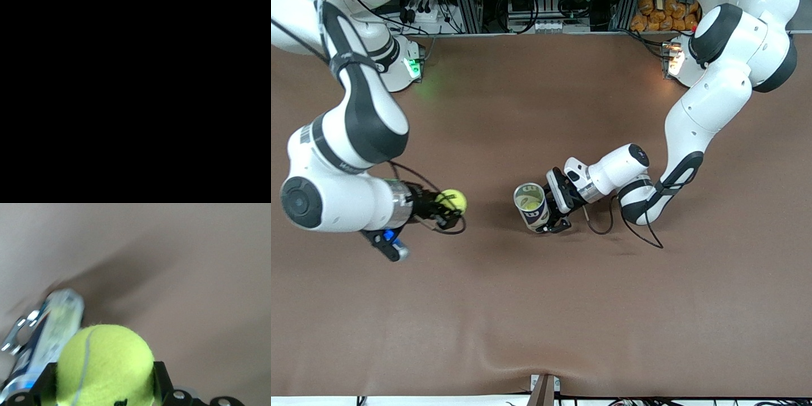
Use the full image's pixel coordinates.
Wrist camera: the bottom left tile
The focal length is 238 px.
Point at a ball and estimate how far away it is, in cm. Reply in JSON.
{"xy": [105, 373], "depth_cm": 12.5}
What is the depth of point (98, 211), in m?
0.36
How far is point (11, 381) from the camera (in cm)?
28.2
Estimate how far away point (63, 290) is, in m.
0.44
